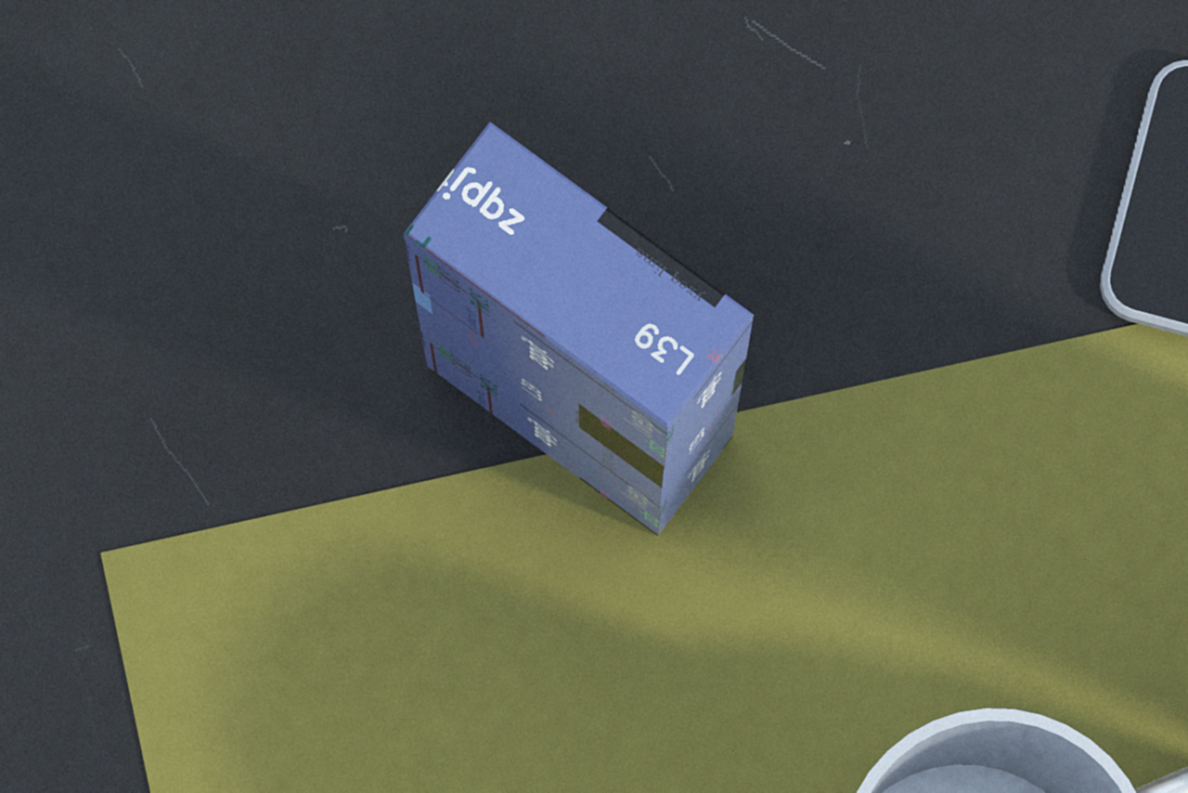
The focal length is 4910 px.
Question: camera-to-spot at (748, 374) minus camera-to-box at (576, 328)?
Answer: 0.6 feet.

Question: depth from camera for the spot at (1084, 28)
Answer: Around 4.5 feet.

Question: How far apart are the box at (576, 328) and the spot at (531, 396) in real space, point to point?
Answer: ~0.3 feet

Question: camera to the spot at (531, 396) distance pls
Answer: 4.2 feet.

